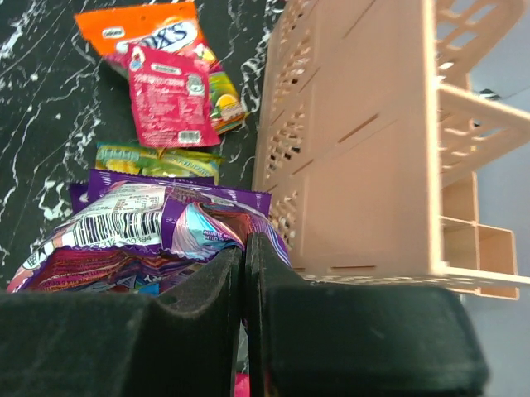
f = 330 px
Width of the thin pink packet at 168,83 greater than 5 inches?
nope
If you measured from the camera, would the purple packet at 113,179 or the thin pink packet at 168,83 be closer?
The purple packet, it seems.
